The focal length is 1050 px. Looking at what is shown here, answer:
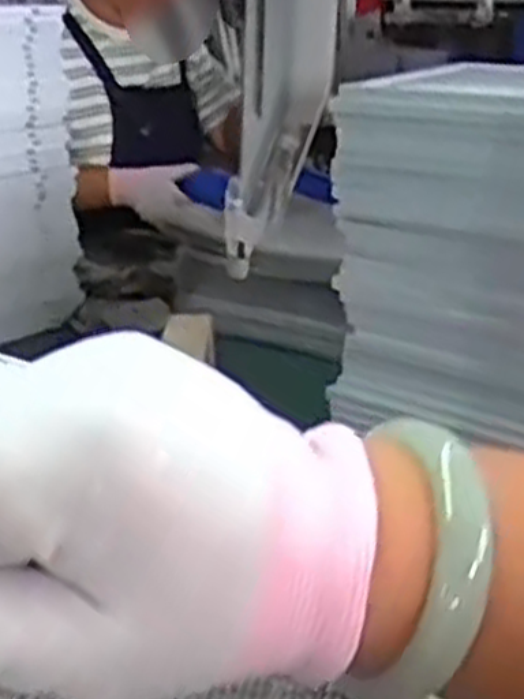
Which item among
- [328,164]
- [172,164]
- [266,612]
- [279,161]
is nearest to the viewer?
[266,612]

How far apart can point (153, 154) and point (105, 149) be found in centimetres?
7.9

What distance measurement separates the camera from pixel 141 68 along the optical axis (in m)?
1.775

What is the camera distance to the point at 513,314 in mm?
725

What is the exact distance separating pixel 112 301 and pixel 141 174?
0.480 m

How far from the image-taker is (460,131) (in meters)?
0.716

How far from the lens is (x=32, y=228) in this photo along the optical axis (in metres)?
1.194

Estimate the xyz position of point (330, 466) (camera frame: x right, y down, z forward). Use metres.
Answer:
(0.017, 0.028, 0.254)

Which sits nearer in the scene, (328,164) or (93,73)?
(328,164)

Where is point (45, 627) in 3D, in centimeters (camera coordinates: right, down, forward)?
(-4.3, 5.5, 21.0)

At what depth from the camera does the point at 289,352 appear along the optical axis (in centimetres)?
121.7

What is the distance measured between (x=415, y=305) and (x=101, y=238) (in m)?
1.020

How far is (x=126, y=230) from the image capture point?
1.699 metres

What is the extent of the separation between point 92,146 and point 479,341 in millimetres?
1115

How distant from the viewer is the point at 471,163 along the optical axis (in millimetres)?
714

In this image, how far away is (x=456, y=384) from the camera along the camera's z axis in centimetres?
77.5

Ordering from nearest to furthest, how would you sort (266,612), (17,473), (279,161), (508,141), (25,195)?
(17,473) → (266,612) → (279,161) → (508,141) → (25,195)

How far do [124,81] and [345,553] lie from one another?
1672mm

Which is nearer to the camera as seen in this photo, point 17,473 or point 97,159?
point 17,473

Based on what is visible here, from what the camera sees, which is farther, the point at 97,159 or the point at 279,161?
the point at 97,159

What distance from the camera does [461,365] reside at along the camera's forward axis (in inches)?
30.23

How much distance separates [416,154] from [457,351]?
0.476 feet

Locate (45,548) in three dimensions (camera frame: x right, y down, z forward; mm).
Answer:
(-42, 39, 207)
